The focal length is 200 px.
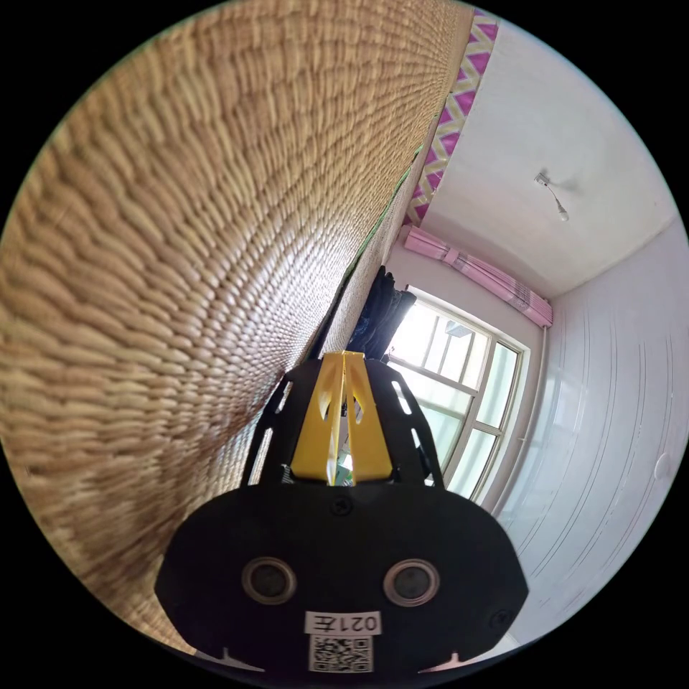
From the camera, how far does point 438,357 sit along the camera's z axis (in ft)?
9.92

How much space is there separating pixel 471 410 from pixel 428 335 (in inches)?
56.70

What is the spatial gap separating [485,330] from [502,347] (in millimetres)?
584

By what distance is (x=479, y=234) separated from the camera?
2426 millimetres

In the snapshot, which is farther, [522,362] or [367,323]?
[522,362]

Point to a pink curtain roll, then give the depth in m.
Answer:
(481, 276), 2.692 m

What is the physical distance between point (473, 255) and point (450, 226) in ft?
2.30

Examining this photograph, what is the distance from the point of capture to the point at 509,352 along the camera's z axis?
3.09 meters

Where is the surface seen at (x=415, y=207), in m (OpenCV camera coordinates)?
(1.048, -2.210, 2.560)

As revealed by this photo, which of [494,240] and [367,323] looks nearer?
[367,323]

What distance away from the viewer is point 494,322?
2823 mm

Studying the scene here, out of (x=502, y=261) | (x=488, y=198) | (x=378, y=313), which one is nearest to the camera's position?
(x=378, y=313)

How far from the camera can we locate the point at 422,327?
304.9cm

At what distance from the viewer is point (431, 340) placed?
3023 millimetres

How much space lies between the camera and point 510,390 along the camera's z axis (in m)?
2.98

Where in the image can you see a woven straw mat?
(180,251)

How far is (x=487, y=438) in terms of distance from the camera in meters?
2.85

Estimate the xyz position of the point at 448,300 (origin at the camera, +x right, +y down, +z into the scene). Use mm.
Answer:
(1566, -783, 2833)

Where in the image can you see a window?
(459, 402)

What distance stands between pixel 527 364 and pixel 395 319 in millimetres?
3432
